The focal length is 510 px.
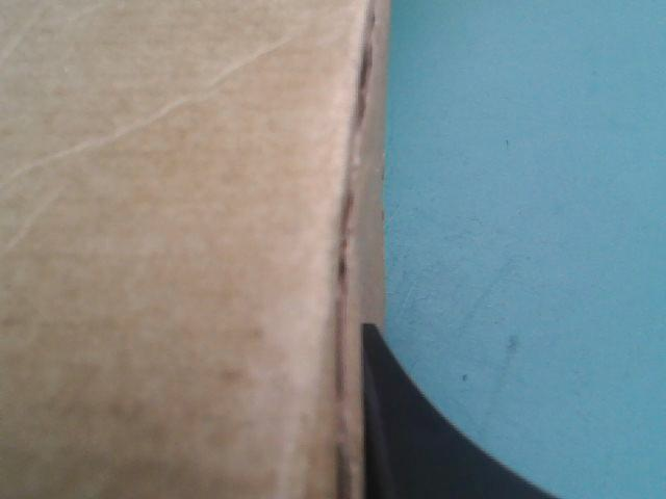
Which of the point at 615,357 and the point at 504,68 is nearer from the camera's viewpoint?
the point at 615,357

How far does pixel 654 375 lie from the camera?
31.6 cm

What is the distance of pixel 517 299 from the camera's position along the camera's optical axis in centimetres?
33.9

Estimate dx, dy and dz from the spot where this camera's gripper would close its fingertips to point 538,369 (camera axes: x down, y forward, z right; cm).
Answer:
(5.8, 20.2, 12.8)

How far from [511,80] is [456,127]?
5.8 centimetres

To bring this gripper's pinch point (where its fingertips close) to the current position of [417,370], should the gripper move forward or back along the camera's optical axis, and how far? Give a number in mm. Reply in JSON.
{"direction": "forward", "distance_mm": 208}

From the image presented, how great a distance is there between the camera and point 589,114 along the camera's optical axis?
37.8 centimetres

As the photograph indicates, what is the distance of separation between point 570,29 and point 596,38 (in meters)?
0.020

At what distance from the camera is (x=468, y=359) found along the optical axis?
1.082 ft

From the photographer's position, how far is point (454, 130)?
1.260 ft

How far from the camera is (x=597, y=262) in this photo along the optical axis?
342 mm

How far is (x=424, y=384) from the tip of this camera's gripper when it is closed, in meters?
0.224

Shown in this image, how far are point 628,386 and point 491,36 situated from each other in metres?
0.270

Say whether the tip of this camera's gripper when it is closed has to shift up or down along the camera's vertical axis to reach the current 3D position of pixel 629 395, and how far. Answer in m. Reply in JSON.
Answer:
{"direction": "down", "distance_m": 0.071}

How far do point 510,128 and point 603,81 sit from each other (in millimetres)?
79

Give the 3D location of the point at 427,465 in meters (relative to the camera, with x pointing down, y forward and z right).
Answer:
(0.031, 0.067, 0.012)

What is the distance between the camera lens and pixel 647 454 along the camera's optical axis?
303 mm

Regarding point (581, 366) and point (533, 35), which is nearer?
point (581, 366)

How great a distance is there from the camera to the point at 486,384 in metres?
0.324

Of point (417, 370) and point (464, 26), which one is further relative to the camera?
point (464, 26)

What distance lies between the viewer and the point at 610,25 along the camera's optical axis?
402mm

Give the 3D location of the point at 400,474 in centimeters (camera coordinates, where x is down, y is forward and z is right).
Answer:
(3.1, 6.5, 0.9)

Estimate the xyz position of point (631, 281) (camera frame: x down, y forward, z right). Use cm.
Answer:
(3.6, 33.6, 19.4)

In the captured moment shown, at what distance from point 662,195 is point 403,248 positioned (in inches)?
7.03

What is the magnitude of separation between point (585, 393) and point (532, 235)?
4.08 inches
